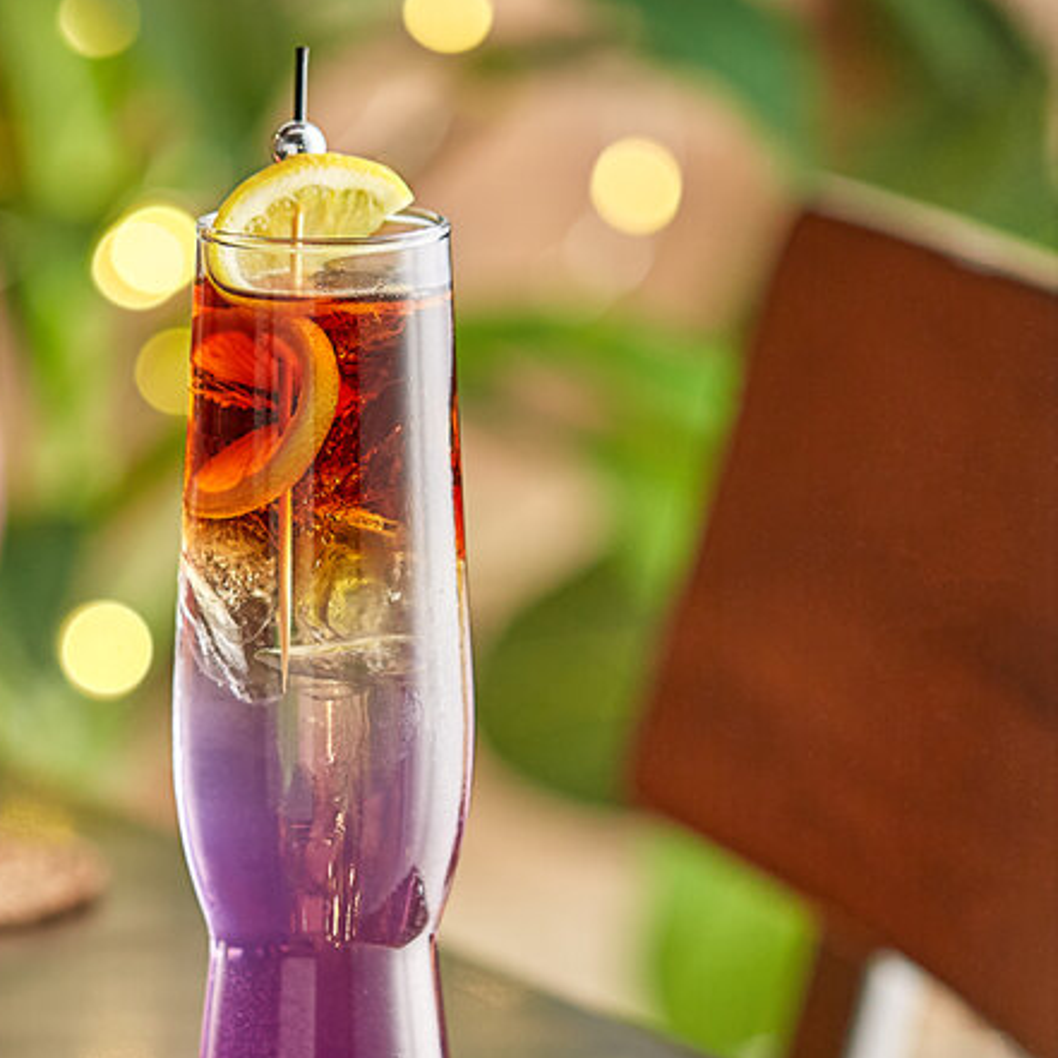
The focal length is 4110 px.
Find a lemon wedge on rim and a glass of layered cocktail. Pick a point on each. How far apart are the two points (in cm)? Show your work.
Lemon wedge on rim: at (301, 212), depth ≈ 86.5 cm
Glass of layered cocktail: at (320, 687), depth ≈ 87.6 cm
Offset across the image ≈ 10.0 cm
Depth offset = 87.6 − 86.5 = 1.1 cm
Total distance = √(offset across the image² + depth offset²) = √(10.0² + 1.1²) = 10.1 cm
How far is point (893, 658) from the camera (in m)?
1.261
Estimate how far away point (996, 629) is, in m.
1.204
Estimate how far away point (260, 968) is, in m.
0.896
